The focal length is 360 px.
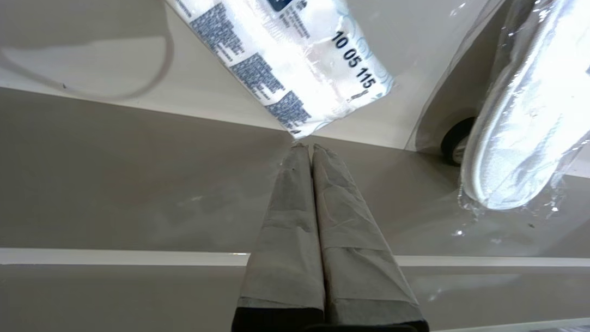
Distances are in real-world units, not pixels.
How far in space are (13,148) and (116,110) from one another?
0.276 feet

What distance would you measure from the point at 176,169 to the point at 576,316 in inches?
14.42

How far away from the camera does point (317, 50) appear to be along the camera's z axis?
0.863 ft

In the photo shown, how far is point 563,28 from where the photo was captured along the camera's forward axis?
1.023 ft

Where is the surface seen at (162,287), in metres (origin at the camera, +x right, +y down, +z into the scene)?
(-0.076, 0.069, 0.198)

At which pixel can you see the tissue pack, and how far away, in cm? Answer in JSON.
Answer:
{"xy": [278, 40], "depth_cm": 25.0}

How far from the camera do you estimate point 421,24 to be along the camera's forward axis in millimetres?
330

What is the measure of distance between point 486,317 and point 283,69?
0.246 metres

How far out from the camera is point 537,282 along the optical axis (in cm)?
33.1

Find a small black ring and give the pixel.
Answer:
[454,142]

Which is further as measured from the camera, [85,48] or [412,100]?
[412,100]

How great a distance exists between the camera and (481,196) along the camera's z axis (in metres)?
0.367

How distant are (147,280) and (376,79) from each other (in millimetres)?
219

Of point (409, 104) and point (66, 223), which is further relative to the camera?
point (409, 104)

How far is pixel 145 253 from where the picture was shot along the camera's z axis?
20.6 centimetres

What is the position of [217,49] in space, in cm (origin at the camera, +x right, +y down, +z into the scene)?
(-5.5, -8.2, 25.0)

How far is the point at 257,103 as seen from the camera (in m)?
0.340

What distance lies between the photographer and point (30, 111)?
25.9cm
